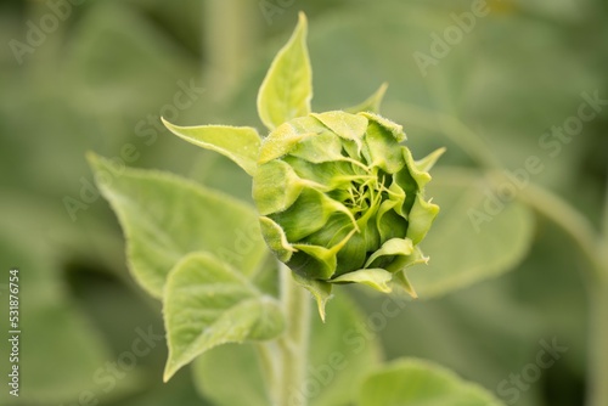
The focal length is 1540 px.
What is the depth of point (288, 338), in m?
0.460
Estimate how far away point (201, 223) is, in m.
0.494
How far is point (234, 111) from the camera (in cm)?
62.6
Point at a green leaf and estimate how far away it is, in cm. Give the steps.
Pixel: (176, 223)
Edge pixels: (97, 184), (265, 255)
Span in pixels = sqrt((265 - 97)**2 + (255 - 184)**2) = 182 px
Real span ~ 5.8 cm
Depth = focal length * real span / span in pixels = 1540 * 5.8 / 182 = 49.1 cm
